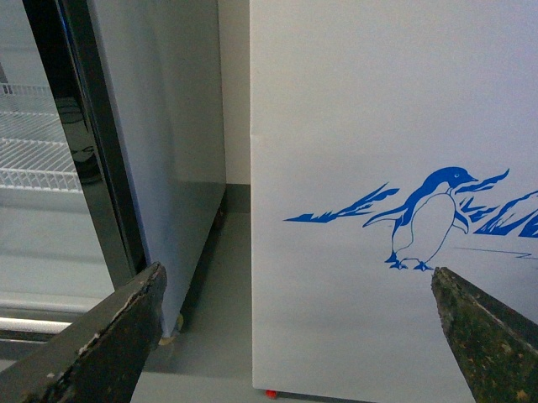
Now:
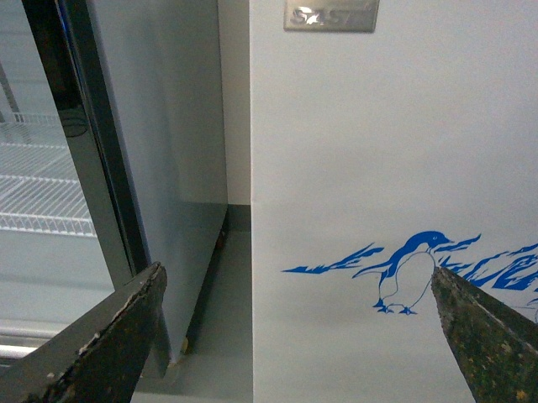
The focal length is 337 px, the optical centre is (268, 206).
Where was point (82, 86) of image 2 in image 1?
[78, 72]
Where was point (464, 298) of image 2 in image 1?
on the gripper
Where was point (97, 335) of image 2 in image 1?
on the gripper
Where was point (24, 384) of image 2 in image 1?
on the gripper
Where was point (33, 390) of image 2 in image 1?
on the gripper
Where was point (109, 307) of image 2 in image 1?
on the gripper
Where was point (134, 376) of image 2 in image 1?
on the gripper
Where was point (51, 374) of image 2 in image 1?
on the gripper
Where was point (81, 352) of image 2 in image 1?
on the gripper
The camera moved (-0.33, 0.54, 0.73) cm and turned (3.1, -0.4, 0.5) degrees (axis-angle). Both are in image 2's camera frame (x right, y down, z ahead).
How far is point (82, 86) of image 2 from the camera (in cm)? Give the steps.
In image 1: (78, 72)
Lens distortion: small
Without the rotation = (78, 72) rotated by (-3.1, 0.4, -0.5) degrees = (84, 95)
Disparity in y = 95 - 86 = 9 px, too small to triangulate
Depth by eye ~ 29.7 cm
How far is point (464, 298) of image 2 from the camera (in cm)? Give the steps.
In image 1: it moves with the camera, so can't triangulate
Depth by eye ~ 8.5 cm
